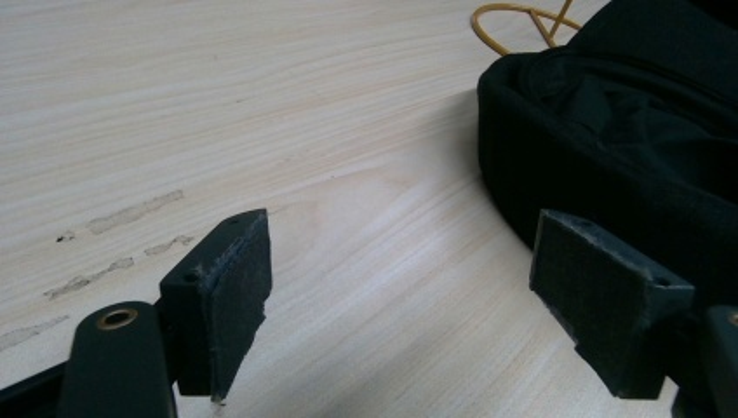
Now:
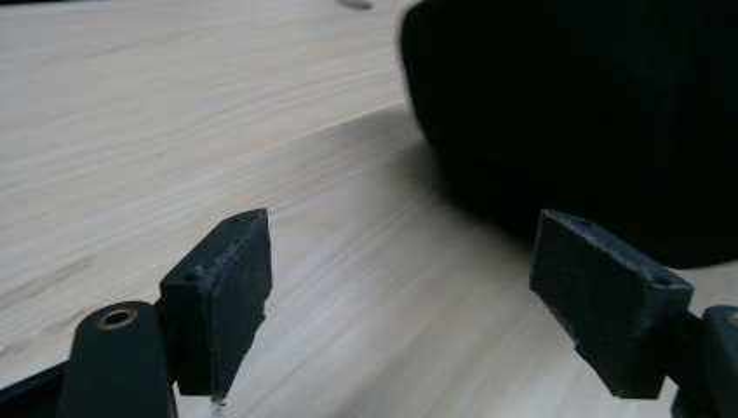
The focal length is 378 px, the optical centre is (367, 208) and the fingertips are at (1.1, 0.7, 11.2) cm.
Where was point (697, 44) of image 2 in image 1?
out of view
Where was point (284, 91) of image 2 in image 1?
[353, 50]
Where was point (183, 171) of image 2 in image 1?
[260, 119]
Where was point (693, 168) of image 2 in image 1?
out of view
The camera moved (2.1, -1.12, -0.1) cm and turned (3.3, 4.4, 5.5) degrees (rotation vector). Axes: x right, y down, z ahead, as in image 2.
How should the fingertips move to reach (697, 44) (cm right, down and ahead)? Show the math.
Same point in image 1: out of view, so can't triangulate
Depth: about 13.6 cm
Right of the camera = (x - centre x) * depth / focal length = (697 - 367) * 13.6 / 378 = 11.9 cm
Down from the camera = (y - centre y) * depth / focal length = (44 - 208) * 13.6 / 378 = -5.9 cm
Offset = (right, down, depth) - fingertips = (11.9, -5.9, 13.6) - (1.1, 0.7, 11.2) = (10.8, -6.6, 2.4) cm
Would closing now pinch that exact spot? no
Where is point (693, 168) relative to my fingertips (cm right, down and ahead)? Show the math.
Same point in image 1: out of view, so can't triangulate
Depth: about 15.3 cm
Right of the camera: about 13.4 cm
Down from the camera: about -1.7 cm
Offset = (right, down, depth) - fingertips = (13.4, -1.7, 15.3) - (1.1, 0.7, 11.2) = (12.3, -2.4, 4.1) cm
Would closing now pinch that exact spot? no
